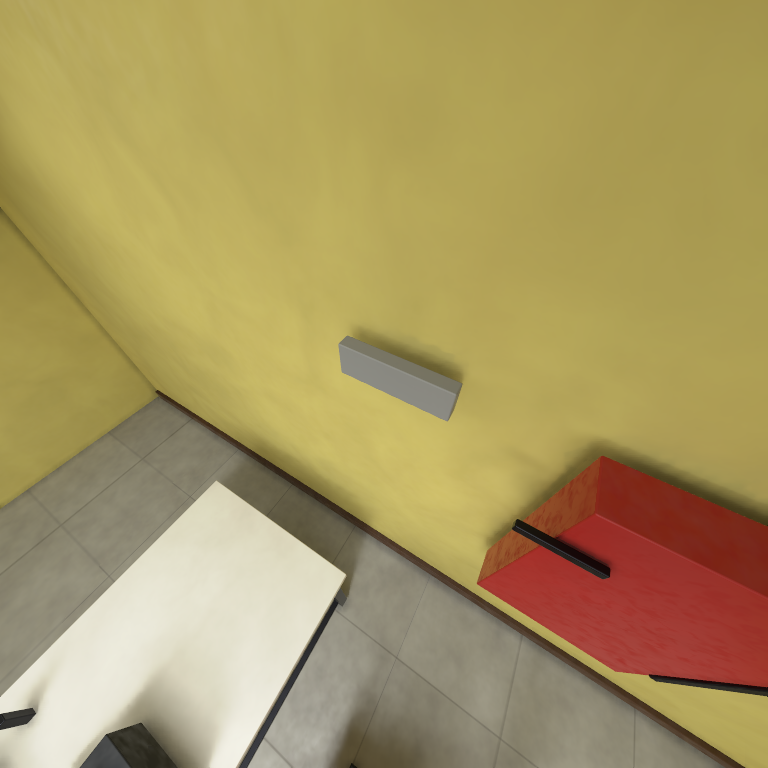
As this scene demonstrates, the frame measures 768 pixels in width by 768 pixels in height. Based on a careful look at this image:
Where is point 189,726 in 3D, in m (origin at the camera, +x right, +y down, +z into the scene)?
(-0.673, 1.185, 1.036)

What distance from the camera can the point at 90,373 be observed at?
234.6 centimetres

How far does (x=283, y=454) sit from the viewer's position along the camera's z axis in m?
2.021

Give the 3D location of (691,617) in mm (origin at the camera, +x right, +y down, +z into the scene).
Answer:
(569, 432, 554)

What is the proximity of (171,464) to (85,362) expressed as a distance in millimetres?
999

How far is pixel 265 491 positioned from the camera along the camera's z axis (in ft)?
7.627

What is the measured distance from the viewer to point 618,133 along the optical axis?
34.0 cm

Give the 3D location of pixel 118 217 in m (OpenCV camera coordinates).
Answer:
(-0.937, -0.588, 1.057)

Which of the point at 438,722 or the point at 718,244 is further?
the point at 438,722

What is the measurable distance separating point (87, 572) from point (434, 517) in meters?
2.322

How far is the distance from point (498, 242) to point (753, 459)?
55.3 cm

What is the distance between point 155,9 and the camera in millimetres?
515

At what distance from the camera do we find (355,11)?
38.6 centimetres

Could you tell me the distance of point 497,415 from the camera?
734 mm

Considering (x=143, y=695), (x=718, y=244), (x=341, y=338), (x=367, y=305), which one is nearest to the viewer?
(x=718, y=244)

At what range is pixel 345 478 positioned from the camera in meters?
1.672

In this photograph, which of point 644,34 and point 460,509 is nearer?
point 644,34

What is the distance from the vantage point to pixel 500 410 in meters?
0.717

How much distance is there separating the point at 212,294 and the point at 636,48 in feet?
3.811

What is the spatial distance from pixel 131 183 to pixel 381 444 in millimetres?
1141

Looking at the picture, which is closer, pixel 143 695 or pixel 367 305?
pixel 367 305

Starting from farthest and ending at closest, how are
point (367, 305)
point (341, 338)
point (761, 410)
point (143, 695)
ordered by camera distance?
1. point (143, 695)
2. point (341, 338)
3. point (367, 305)
4. point (761, 410)

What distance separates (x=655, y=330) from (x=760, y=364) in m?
0.128
